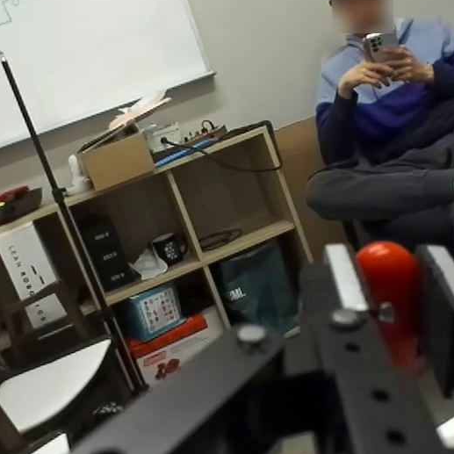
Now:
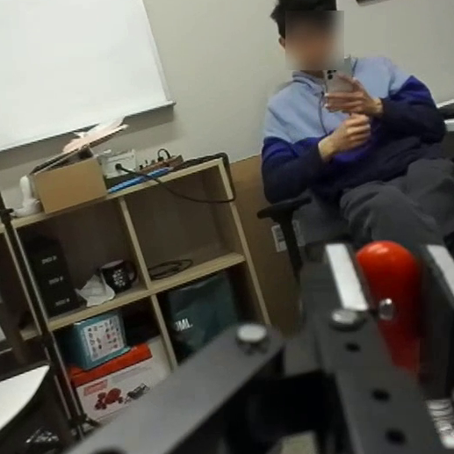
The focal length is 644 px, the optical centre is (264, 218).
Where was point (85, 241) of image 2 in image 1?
[136, 216]
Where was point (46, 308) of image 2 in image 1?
[102, 283]
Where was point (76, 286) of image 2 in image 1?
[130, 261]
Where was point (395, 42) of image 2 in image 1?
out of view
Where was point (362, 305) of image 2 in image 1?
on the gripper
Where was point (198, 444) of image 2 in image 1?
on the gripper
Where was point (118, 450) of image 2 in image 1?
on the gripper
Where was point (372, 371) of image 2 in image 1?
on the gripper
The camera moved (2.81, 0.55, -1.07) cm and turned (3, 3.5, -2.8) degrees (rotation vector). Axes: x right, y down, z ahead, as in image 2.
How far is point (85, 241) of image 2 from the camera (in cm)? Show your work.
Match in image 1: (136, 216)
Lens distortion: small
Without the rotation = (136, 216) rotated by (-3, -3.5, 2.8) degrees = (94, 243)
Parallax in x = 94 - 85 = 9 px, too small to triangulate
Estimated depth ≈ 212.8 cm
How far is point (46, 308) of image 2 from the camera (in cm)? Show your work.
Match in image 1: (102, 283)
Lens distortion: small
Without the rotation = (102, 283) rotated by (-3, -3.5, 2.8) degrees = (54, 310)
Parallax in x = 54 - 46 = 8 px, too small to triangulate
Estimated depth ≈ 198.4 cm
